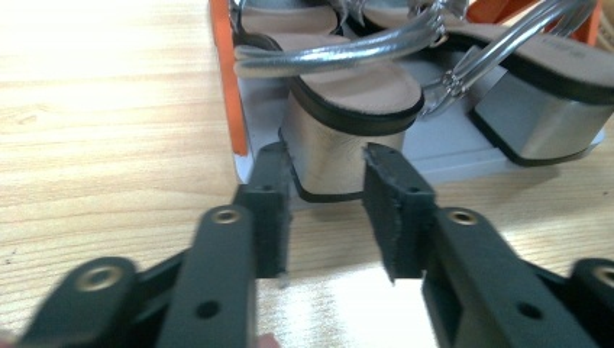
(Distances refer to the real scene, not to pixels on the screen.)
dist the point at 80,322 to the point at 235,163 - 115 mm
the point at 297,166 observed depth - 131 mm
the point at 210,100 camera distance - 205 mm
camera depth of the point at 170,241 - 142 mm
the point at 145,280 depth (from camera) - 63 mm
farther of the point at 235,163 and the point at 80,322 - The point at 235,163
